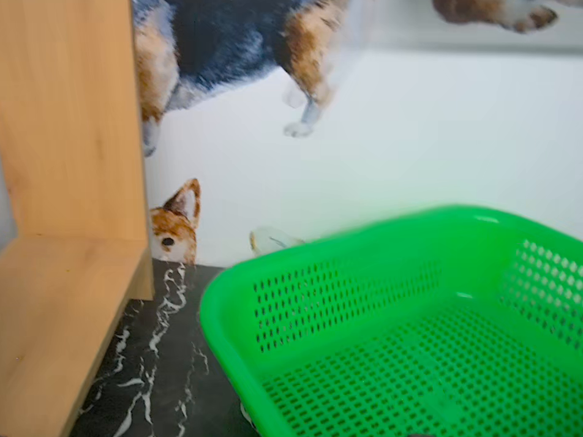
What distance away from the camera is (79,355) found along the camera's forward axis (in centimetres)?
27.4

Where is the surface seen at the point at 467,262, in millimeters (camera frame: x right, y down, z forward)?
(187, 47, 503)

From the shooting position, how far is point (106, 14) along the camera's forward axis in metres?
0.308

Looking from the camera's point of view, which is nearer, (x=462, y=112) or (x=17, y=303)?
(x=17, y=303)

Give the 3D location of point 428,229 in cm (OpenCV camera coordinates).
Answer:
(13.8, 1.2, 47.3)

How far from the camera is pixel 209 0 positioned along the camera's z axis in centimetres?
40.6

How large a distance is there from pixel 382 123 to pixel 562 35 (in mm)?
166

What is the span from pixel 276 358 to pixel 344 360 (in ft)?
0.216

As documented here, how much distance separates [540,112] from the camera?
0.469 meters

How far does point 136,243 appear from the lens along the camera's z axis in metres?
0.390

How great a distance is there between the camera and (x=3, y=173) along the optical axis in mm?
354

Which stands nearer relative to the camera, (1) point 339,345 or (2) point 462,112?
(1) point 339,345

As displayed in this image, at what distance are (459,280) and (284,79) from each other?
0.288 meters

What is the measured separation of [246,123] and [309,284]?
7.18 inches

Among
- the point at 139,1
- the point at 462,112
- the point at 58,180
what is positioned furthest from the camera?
the point at 462,112

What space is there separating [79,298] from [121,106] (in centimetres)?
16.1

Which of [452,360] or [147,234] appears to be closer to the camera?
[147,234]

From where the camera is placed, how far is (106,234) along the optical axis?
1.254 ft

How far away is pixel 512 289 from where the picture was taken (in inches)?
19.56

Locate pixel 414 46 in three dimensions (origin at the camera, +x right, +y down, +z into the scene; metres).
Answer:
(0.114, -0.157, 0.435)

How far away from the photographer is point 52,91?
1.077ft

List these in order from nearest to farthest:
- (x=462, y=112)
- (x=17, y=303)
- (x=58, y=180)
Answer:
1. (x=17, y=303)
2. (x=58, y=180)
3. (x=462, y=112)

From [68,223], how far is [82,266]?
1.78 inches
